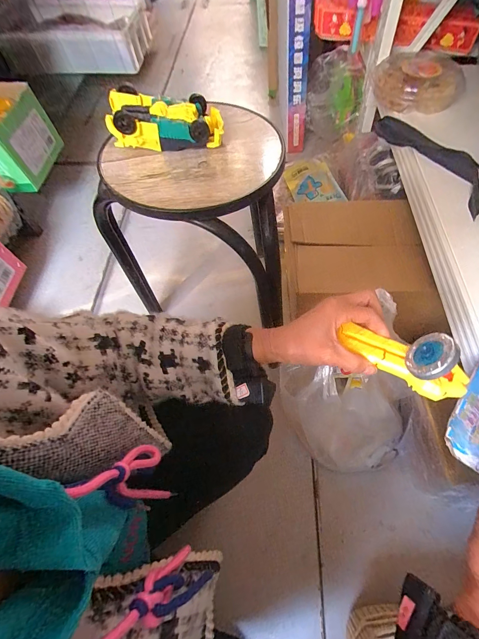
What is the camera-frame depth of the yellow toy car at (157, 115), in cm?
43.4
